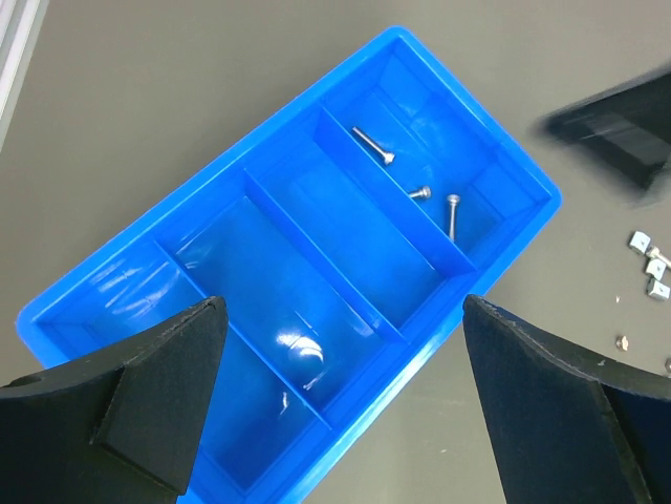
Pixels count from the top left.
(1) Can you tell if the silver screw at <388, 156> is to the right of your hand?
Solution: Yes
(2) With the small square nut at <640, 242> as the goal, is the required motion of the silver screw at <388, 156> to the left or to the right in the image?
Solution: Right
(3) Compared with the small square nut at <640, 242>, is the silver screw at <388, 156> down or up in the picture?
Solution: Up
